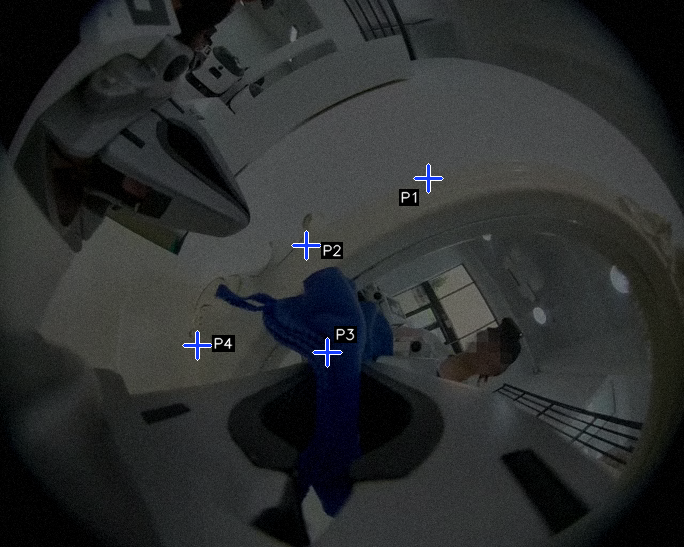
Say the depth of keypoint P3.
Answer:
8.6 centimeters.
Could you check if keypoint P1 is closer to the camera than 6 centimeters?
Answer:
No.
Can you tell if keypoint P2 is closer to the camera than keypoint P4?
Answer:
Yes.
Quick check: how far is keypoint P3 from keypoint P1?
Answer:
16.7 centimeters.
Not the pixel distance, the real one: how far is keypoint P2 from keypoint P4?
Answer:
25.9 centimeters.
